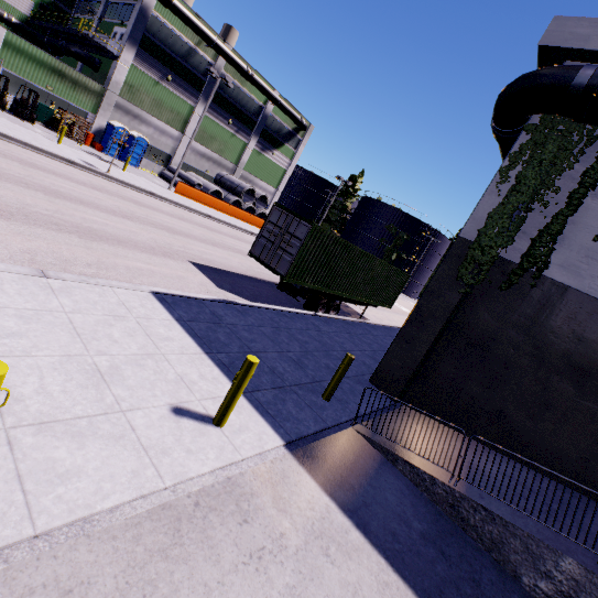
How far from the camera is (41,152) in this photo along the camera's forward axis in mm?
18045

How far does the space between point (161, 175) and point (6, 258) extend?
3249 centimetres

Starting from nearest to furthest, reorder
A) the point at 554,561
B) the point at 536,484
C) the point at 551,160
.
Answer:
the point at 554,561 → the point at 536,484 → the point at 551,160

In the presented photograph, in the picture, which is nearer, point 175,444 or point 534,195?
point 175,444

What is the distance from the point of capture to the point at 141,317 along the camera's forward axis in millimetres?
7254

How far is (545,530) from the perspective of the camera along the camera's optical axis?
19.9 ft

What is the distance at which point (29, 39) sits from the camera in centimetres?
3583

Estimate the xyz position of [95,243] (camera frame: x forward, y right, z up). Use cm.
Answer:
(1042, -608, 167)

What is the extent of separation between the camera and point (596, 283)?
327 inches

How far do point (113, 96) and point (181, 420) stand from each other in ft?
115

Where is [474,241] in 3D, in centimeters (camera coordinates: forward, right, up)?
(926, 462, 154)

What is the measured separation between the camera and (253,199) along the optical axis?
39.0 metres

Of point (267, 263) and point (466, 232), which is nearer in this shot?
point (466, 232)

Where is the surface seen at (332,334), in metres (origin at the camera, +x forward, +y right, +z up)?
(13.52, 1.25, -1.30)

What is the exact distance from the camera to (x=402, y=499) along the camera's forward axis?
6.24 m

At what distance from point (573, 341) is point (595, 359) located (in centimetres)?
54

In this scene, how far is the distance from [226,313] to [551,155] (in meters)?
9.23

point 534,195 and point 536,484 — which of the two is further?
point 534,195

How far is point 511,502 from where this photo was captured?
6.17 meters

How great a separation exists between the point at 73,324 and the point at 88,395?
1.79 metres

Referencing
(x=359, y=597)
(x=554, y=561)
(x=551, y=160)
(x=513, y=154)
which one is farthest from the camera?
(x=513, y=154)

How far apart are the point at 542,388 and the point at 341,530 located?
6.64 meters

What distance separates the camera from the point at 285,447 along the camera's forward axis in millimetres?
5889
